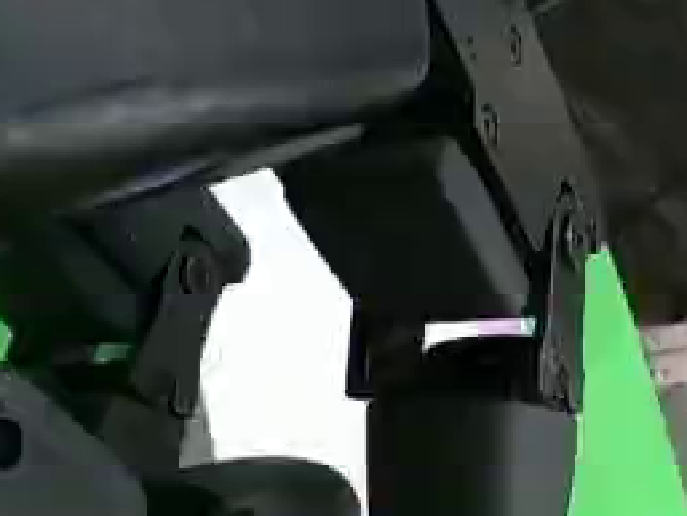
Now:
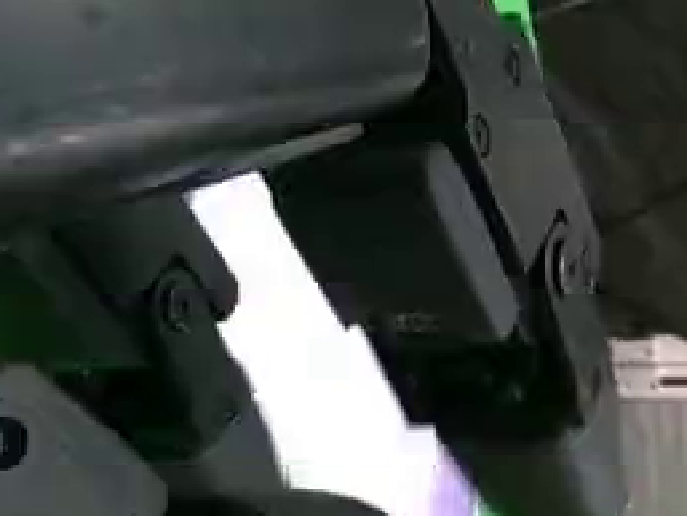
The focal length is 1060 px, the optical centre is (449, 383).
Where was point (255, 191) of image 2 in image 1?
[269, 182]
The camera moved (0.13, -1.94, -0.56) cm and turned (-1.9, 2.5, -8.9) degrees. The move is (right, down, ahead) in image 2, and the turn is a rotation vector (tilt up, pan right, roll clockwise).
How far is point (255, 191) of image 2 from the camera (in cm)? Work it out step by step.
Match in image 1: (269, 182)
Lens distortion: small
Corrected for the turn = (269, 182) rotated by (1.9, -2.5, 8.9) degrees = (256, 114)
Parallax in y = 114 - 191 = -77 px
Pixels from centre = 114 - 383 = -269 px
Depth = (focal length × move down - pixels from centre × move ahead) / parallax = (1060 × (-1.94) - (-269) × (-0.56)) / (-77) = (-2056.4 - 150.64) / (-77) = -2207.04 / (-77) = 28.7 cm
